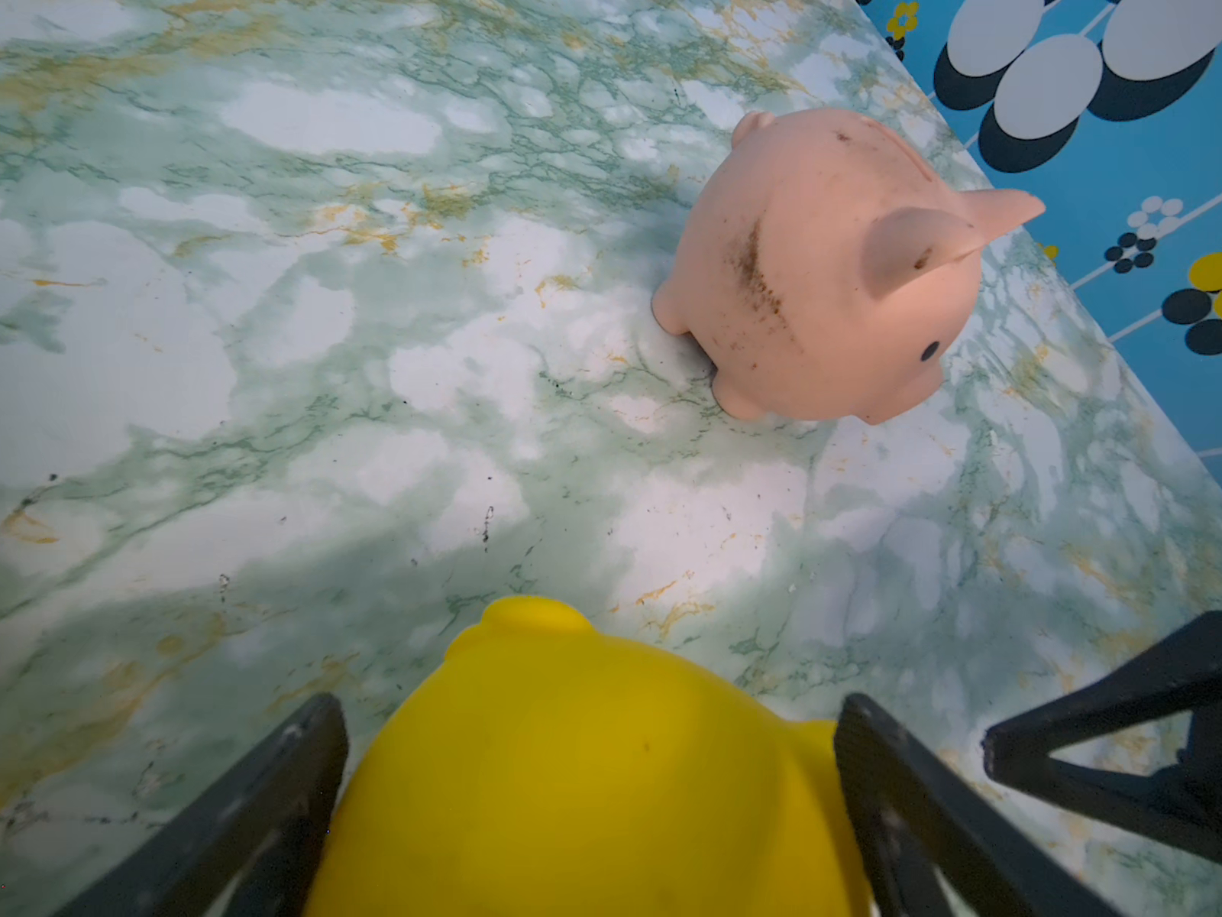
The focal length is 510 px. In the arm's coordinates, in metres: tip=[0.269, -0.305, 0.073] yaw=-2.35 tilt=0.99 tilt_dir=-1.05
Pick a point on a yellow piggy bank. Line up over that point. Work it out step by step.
Yellow piggy bank: at (578, 778)
Spot straight below the gripper: (579, 723)
Error right in the image ≈ -0.009 m
Error up in the image ≈ -0.005 m
Image right, in the arm's axes = (cos(yaw), sin(yaw)) = (cos(-2.35), sin(-2.35)) = (-0.703, -0.711)
Image up, in the arm's axes = (-sin(yaw), cos(yaw)) = (0.711, -0.703)
Move = error right * image right + error up * image up = -0.009 * (-0.703, -0.711) + (-0.005) * (0.711, -0.703) = (0.003, 0.010) m
New position = tip + move = (0.269, -0.305) + (0.003, 0.010) = (0.272, -0.295) m
Length of the move = sqrt(0.003^2 + 0.010^2) = 0.010 m
Already lined up (within 0.02 m)? 0.010 < 0.02, so yes
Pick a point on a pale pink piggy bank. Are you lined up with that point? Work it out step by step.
Pale pink piggy bank: at (827, 272)
Spot straight below the gripper: (579, 723)
Error right in the image ≈ 0.085 m
Error up in the image ≈ 0.123 m
Image right, in the arm's axes = (cos(yaw), sin(yaw)) = (cos(-2.35), sin(-2.35)) = (-0.703, -0.711)
Image up, in the arm's axes = (-sin(yaw), cos(yaw)) = (0.711, -0.703)
Move = error right * image right + error up * image up = 0.085 * (-0.703, -0.711) + 0.123 * (0.711, -0.703) = (0.028, -0.147) m
New position = tip + move = (0.269, -0.305) + (0.028, -0.147) = (0.297, -0.452) m
Length of the move = sqrt(0.028^2 + (-0.147)^2) = 0.150 m
Lined up (within 0.02 m)? 0.150 >= 0.02, so no
